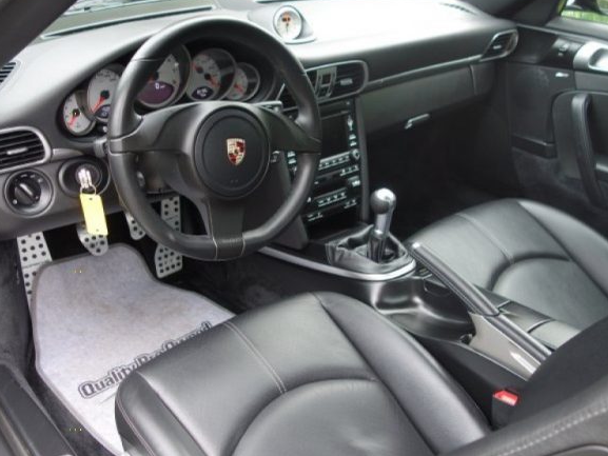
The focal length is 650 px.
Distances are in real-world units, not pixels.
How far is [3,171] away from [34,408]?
0.56 metres

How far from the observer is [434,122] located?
2.72 m

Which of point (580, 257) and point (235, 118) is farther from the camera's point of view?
point (580, 257)

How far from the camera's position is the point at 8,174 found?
154cm

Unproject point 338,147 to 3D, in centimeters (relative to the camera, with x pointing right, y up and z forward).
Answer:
(11, 26, 212)

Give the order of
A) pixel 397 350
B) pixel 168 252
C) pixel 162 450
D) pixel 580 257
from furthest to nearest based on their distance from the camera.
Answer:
pixel 168 252
pixel 580 257
pixel 397 350
pixel 162 450

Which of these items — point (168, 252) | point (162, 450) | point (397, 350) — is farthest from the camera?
point (168, 252)

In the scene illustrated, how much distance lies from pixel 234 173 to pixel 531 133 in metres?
1.49

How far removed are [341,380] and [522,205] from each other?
1.00 metres

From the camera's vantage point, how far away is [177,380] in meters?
1.27

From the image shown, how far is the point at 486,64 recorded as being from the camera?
257cm

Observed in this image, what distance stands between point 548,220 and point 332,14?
950 mm

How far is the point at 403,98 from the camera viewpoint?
7.64ft

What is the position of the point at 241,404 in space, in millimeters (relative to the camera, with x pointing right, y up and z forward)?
(-119, -338, 1251)

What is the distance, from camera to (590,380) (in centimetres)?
71

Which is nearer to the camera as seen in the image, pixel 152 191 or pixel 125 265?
pixel 152 191

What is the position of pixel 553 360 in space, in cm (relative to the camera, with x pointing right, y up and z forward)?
(36, -19, 96)

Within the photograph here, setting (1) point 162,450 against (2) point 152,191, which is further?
(2) point 152,191

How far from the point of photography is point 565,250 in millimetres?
1923

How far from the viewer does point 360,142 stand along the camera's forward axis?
2.17m

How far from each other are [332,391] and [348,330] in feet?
0.61

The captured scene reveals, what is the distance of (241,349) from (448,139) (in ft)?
5.81

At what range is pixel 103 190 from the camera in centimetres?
170
